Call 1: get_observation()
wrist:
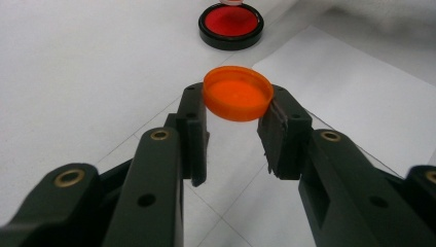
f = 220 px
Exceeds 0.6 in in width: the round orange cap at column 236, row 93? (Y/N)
Y
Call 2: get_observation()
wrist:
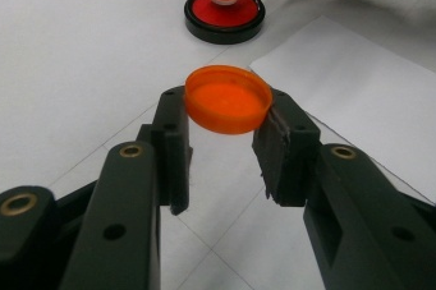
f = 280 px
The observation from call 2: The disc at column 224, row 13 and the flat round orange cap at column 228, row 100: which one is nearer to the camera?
Pretty sure it's the flat round orange cap.
